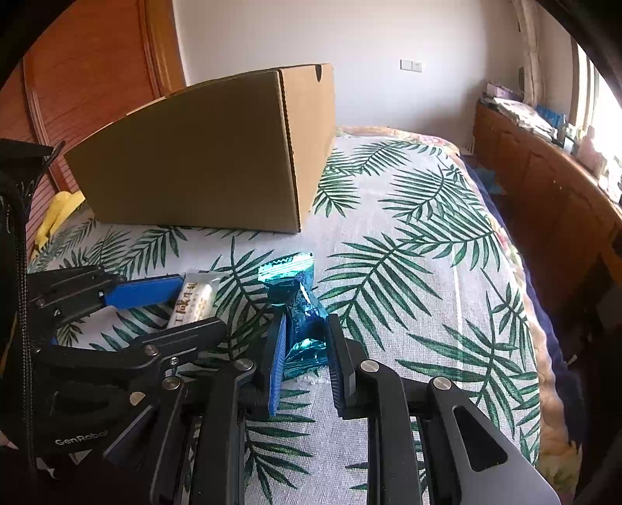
Report the depth difference of the leaf-print cloth at 408,253 with respect to the shiny teal snack packet at 297,307.
=> 4.7 centimeters
Estimate the real-world distance between the shiny teal snack packet at 297,307 and the leaf-print cloth at 408,253.
=> 9.7 centimeters
Assess if the spot at pixel 177,164 is at a larger distance from the camera than the spot at pixel 302,306.
=> yes
